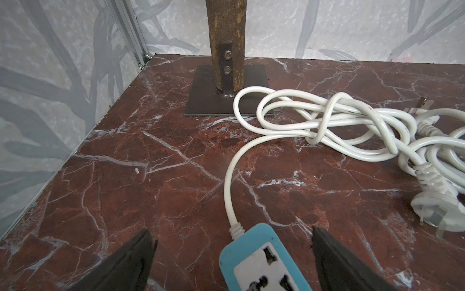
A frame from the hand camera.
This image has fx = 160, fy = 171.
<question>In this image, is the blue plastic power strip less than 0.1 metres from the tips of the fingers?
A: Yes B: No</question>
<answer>A</answer>
